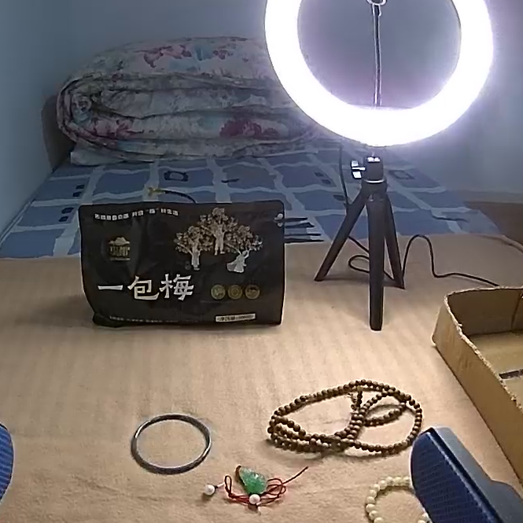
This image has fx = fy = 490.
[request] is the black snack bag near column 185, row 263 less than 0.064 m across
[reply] No
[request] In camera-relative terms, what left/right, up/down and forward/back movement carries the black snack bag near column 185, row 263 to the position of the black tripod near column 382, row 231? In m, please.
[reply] Right: 0.236 m; up: 0.041 m; forward: 0.003 m
